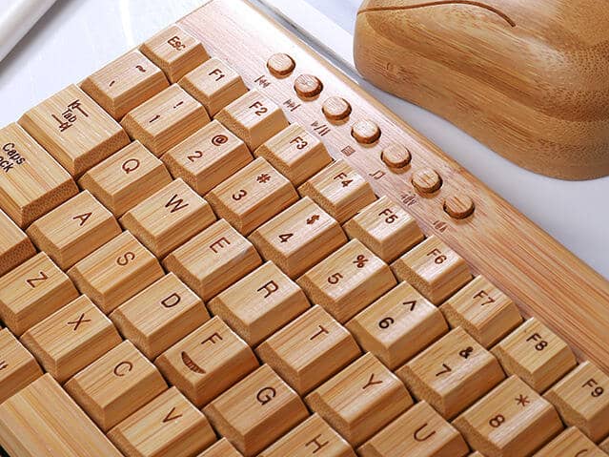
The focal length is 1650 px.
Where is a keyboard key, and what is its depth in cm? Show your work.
Pixel: (74, 130)
Edge pixels: (29, 110), (118, 149)
Apparent span = sqrt((118 - 29)^2 + (149 - 110)^2) = 97 px
Real span ≈ 2.4 cm
Depth = focal length * real span / apparent span = 1650 * 2.4 / 97 = 40.8 cm
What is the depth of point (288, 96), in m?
0.427
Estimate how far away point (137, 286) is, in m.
0.386
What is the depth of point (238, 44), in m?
0.437
